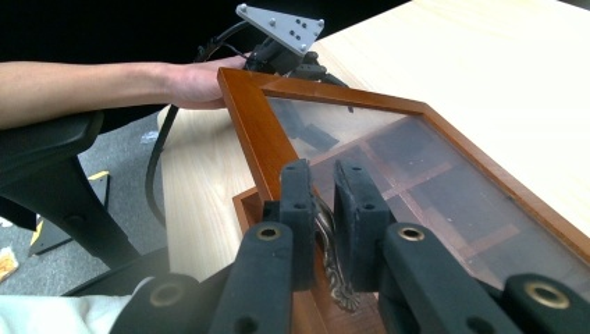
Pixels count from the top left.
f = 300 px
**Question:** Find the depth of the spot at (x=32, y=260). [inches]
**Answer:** 50.2 inches.

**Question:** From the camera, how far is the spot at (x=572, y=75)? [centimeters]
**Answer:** 33.5 centimeters.

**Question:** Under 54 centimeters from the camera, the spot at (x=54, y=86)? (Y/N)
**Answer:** Y.

